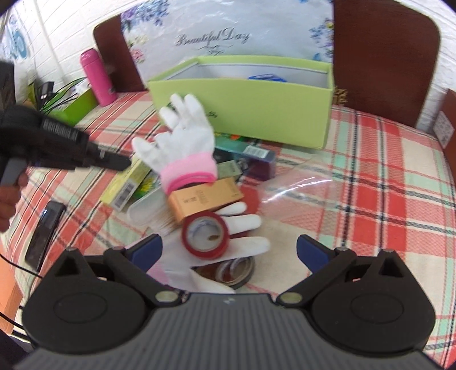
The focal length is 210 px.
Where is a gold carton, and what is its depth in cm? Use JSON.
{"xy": [202, 199], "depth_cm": 22.4}
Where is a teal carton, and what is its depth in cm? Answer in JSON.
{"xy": [250, 156], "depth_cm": 26.1}
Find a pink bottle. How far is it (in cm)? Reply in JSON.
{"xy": [97, 79], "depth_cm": 49.0}
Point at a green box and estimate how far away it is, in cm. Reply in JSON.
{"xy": [242, 113], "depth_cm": 27.8}
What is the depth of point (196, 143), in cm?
27.7
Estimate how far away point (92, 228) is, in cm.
27.4
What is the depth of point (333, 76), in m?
0.324
